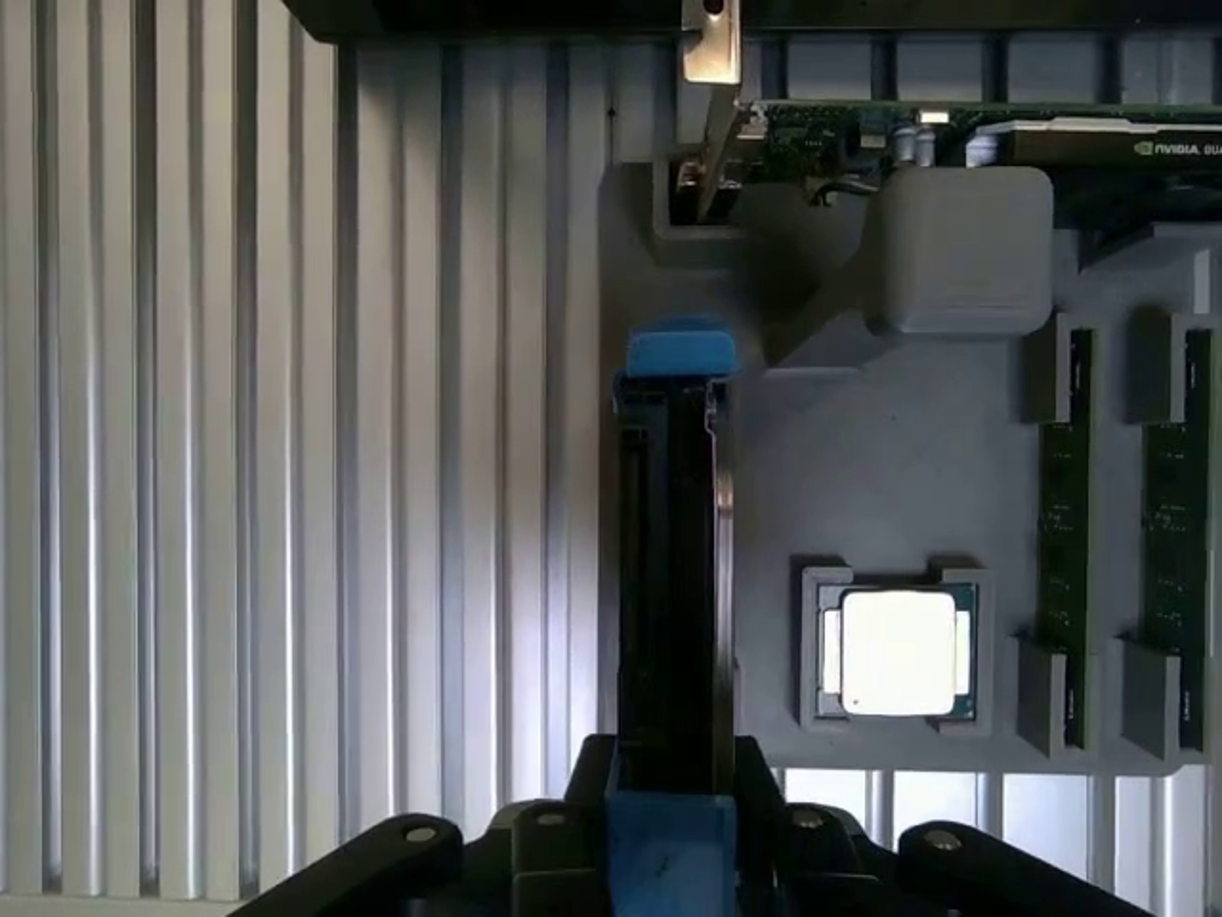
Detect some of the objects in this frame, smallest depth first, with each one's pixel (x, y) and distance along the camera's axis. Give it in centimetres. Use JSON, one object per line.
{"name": "NVIDIA graphics card", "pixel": [1114, 170], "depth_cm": 18.8}
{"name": "green RAM module", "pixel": [1177, 455], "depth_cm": 23.6}
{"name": "green RAM module", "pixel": [1064, 449], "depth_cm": 24.0}
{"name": "gray plastic tray", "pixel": [900, 461], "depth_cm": 25.6}

